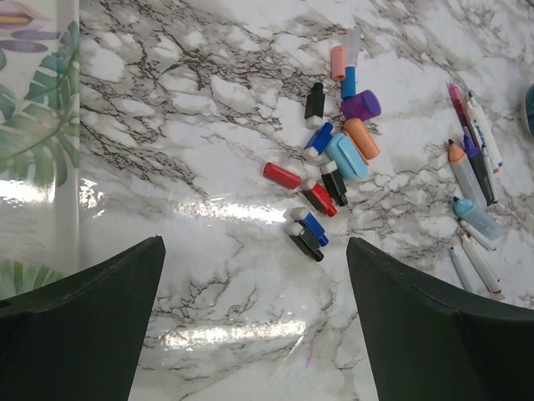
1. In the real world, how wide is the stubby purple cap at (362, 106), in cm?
approx. 3.2 cm
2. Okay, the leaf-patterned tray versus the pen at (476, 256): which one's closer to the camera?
the leaf-patterned tray
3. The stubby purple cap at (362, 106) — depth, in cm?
approx. 29.4 cm
